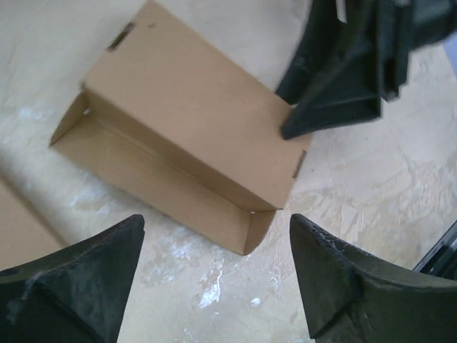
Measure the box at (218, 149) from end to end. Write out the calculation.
True size: about 17.8 cm
Edge pixels: (92, 67), (288, 195)
Size in the image = sqrt((288 - 92)^2 + (195 - 67)^2) = 234 px
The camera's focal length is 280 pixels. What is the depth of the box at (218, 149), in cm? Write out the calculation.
Depth = focal length * true size / size in the image = 280 * 17.8 / 234 = 21.3 cm
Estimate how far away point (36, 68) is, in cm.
21.8
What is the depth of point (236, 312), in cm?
26.1
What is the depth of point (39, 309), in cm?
6.6
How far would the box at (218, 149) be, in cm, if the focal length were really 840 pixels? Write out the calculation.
Depth = focal length * true size / size in the image = 840 * 17.8 / 234 = 63.9 cm
